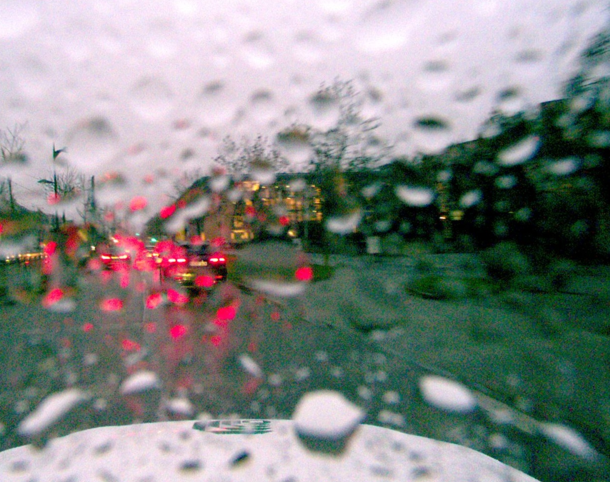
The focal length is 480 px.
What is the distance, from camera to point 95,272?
29.4 m

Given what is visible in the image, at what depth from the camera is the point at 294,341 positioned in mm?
7519

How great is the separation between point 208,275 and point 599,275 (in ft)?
33.8

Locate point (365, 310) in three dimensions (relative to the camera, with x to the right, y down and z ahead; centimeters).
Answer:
(116, 142, 1029)

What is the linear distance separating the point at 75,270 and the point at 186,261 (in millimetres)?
15570

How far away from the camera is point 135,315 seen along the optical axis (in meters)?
10.2

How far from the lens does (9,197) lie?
16152 mm

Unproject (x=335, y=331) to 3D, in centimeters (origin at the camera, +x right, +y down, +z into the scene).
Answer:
(46, 150, 827)

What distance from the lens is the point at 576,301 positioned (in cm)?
1015

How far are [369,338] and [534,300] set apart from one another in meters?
4.44

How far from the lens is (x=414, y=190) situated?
117 ft

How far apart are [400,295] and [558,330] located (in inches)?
182

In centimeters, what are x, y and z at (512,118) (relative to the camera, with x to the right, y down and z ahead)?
(846, -508, 2194)

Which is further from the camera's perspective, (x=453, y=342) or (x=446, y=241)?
(x=446, y=241)

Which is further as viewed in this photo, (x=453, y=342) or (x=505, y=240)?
(x=505, y=240)

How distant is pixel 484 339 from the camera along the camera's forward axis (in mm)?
7313

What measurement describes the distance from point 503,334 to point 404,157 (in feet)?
85.3

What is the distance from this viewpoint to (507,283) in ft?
41.5

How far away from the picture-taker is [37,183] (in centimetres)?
2154

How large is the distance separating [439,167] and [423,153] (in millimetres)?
2957

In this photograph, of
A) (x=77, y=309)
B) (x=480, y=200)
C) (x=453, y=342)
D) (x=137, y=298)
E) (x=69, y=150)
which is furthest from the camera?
(x=480, y=200)

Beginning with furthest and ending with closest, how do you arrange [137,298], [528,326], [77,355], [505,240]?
1. [505,240]
2. [137,298]
3. [528,326]
4. [77,355]

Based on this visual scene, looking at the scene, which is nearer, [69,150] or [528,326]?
[528,326]
